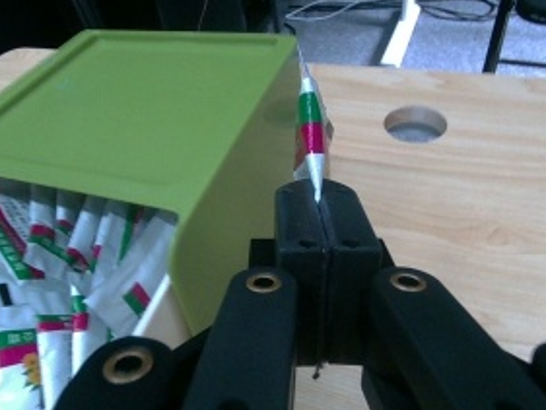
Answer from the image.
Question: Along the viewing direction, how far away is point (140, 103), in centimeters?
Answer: 19.1 cm

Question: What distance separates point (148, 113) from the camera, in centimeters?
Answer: 18.3 cm

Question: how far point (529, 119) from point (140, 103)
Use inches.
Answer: 11.7 in

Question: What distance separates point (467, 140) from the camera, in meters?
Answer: 0.324 m

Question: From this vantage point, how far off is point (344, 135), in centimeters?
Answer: 35.2 cm

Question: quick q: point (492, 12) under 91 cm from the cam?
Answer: No

